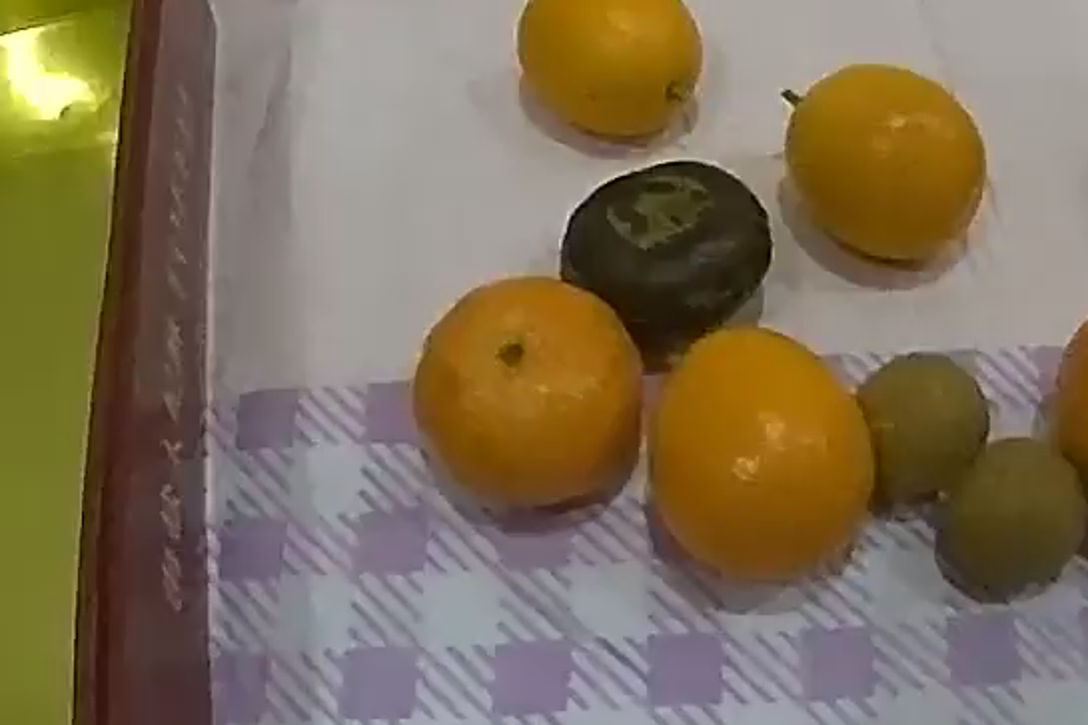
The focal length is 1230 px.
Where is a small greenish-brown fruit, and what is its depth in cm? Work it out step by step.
Location: (929, 414)
Edge pixels: (915, 353), (938, 495)
Span in pixels = sqrt((938 - 915)**2 + (495 - 353)**2) = 144 px
True span ~ 2.4 cm
Depth = focal length * true span / span in pixels = 1230 * 2.4 / 144 = 20.5 cm
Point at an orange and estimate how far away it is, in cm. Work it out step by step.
Location: (763, 440)
Edge pixels: (761, 330), (761, 580)
Span in pixels = 580 - 330 = 250 px
True span ~ 4.0 cm
Depth = focal length * true span / span in pixels = 1230 * 4.0 / 250 = 19.7 cm
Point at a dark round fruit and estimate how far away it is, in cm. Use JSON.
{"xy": [663, 242], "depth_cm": 21.6}
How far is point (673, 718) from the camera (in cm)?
19.4
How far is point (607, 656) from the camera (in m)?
0.201
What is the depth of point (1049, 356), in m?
0.222
